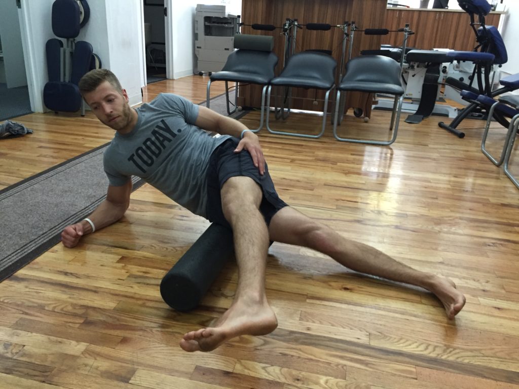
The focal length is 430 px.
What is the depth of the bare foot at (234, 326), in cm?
123.0
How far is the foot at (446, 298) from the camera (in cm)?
162.9
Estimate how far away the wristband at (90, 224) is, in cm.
202.2
